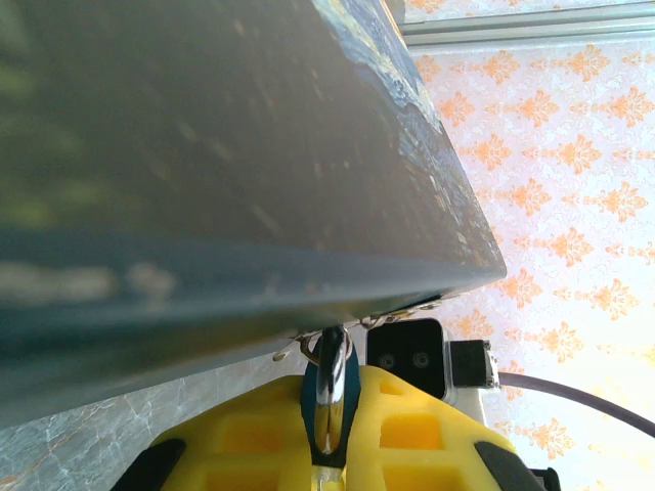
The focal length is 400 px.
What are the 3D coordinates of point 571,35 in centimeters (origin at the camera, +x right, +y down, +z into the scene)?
(38.0, -32.2, 60.7)

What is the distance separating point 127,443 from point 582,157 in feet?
2.23

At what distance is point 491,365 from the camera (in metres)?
0.20

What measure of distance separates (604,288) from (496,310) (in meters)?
0.15

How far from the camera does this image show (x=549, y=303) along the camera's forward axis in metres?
0.60

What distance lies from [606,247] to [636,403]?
0.720ft

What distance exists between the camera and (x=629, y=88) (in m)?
0.59

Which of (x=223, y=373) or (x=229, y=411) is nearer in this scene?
(x=229, y=411)

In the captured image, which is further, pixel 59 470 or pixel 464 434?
pixel 59 470

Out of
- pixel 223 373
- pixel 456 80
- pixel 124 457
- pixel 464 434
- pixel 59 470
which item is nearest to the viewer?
pixel 464 434

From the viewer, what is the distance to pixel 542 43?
629 mm

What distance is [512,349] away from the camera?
0.61m

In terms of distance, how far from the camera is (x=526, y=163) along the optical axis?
2.062 feet

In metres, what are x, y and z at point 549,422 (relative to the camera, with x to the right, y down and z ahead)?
(0.331, 0.258, 0.582)

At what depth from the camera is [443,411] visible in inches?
2.85

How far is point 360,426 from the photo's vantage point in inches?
2.67

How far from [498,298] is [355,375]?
60.0 cm

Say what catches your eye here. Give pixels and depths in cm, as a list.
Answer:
- padlock [330, 393]: 7.2 cm
